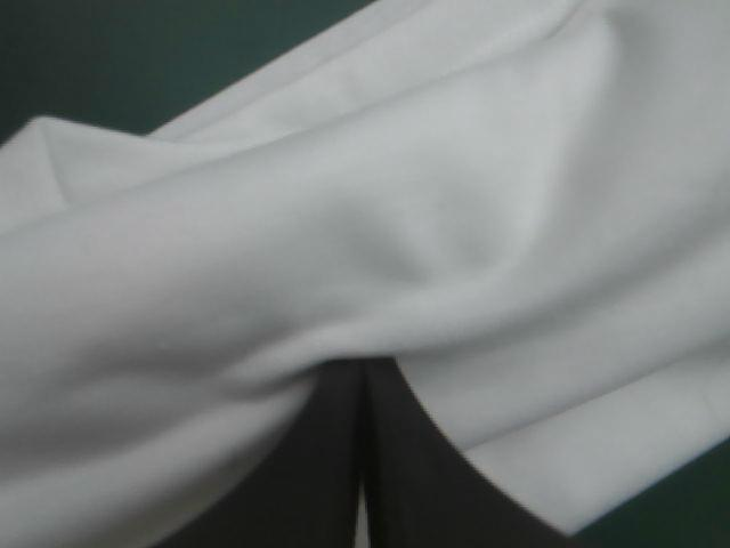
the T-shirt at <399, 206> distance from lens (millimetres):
110
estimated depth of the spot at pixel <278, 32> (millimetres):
115
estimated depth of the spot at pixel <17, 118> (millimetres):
106
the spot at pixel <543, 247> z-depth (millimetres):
116
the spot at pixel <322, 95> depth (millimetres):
119
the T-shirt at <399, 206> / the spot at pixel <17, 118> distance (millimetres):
74
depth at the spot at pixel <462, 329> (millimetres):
113
